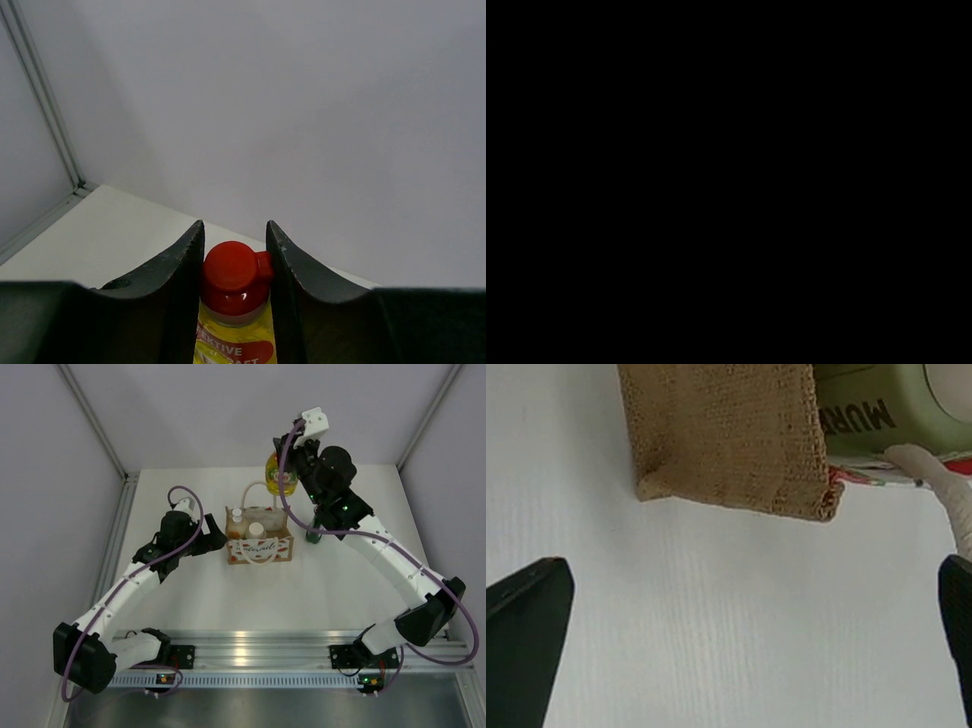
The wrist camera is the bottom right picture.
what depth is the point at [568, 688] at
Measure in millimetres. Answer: Approx. 310mm.
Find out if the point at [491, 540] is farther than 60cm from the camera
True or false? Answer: False.
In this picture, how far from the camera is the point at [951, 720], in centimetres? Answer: Approx. 42.0cm.
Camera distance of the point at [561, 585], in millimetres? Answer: Approx. 149mm.
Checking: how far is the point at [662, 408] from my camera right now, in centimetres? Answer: Approx. 28.0cm.
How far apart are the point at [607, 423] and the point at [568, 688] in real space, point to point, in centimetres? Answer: Approx. 12.8cm.
